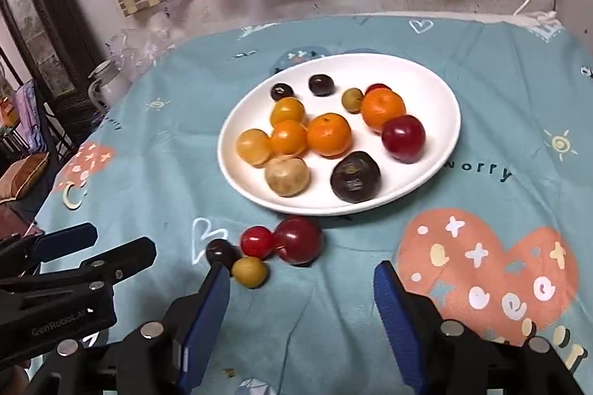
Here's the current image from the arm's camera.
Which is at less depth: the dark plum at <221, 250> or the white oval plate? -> dark plum
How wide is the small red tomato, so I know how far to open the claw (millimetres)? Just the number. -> 31
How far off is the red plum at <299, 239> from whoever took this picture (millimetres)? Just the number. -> 233
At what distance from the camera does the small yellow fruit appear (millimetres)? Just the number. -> 235
